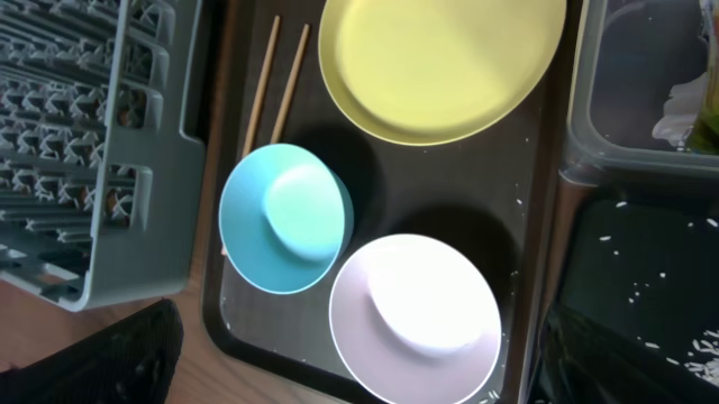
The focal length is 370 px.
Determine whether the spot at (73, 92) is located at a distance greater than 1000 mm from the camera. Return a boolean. false
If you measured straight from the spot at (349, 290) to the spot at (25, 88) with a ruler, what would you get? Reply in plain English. The distance of the spot at (349, 290) from the spot at (25, 88) is about 538 mm.
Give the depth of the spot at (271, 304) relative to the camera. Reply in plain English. The depth of the spot at (271, 304) is 347 mm.
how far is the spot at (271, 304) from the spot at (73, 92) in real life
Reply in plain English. The Euclidean distance from the spot at (73, 92) to the spot at (271, 304) measures 374 mm.
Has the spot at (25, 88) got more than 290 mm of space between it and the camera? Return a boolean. true
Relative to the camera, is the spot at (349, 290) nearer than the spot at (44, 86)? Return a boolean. true
